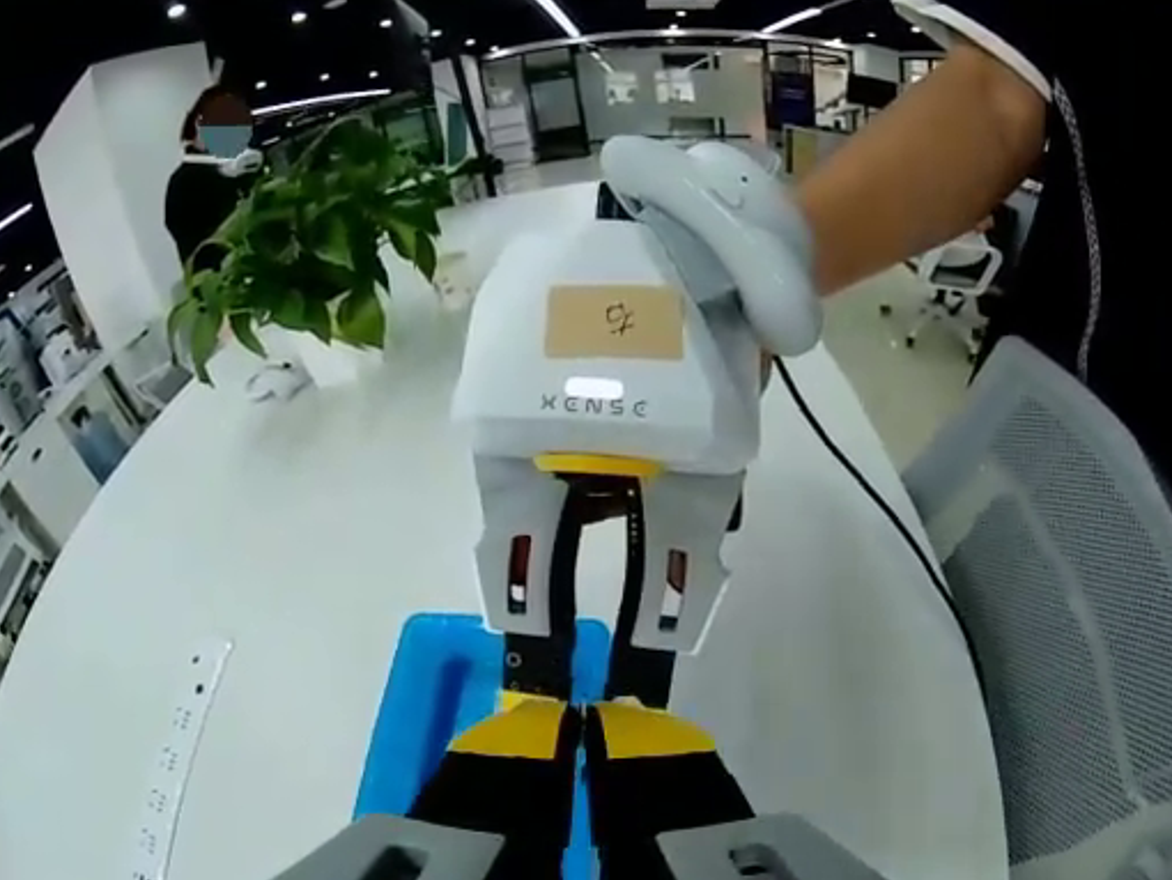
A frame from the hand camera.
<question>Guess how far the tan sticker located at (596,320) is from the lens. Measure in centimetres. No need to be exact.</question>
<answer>9 centimetres</answer>
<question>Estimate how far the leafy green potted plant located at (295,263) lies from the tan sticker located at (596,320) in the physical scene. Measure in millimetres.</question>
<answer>515 millimetres</answer>
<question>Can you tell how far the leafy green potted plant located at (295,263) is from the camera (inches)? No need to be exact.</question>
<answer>17 inches</answer>
